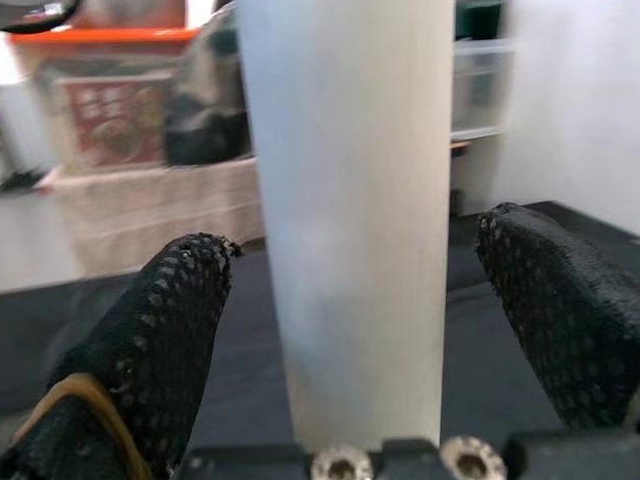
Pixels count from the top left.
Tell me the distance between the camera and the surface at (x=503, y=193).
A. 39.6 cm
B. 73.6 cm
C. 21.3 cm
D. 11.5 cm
B
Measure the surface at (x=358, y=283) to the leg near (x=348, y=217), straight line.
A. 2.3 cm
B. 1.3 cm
B
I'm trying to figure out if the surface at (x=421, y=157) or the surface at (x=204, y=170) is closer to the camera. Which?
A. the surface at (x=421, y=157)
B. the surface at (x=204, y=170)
A
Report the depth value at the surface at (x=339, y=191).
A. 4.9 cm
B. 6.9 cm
B
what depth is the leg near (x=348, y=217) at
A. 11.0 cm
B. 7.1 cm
B
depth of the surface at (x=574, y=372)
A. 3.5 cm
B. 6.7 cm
B
